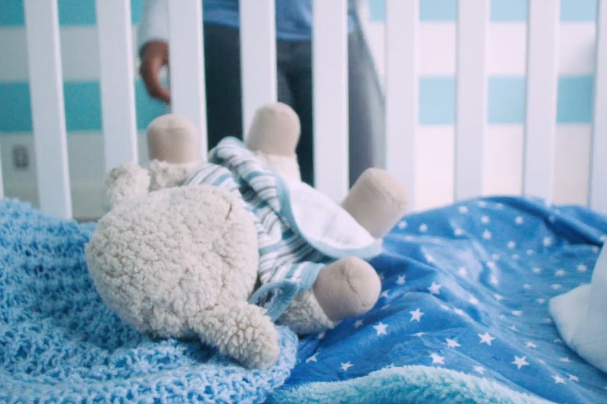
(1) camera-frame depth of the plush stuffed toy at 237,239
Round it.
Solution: 22 in
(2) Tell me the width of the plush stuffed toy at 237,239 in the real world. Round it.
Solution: 9 in
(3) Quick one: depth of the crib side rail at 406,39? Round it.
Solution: 36 in
